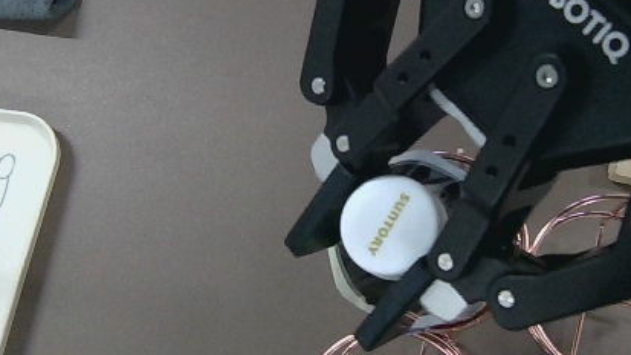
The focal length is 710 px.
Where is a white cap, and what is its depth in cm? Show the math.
Position in the image: (388, 225)
Edge pixels: (365, 272), (412, 179)
Apparent size = √((412 − 365)² + (272 − 179)²) = 104 px
Actual size ≈ 3.1 cm
Depth = focal length × actual size / apparent size = 710 × 3.1 / 104 = 21.2 cm
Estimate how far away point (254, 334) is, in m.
0.46
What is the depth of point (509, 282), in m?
0.19
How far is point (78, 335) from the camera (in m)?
0.47
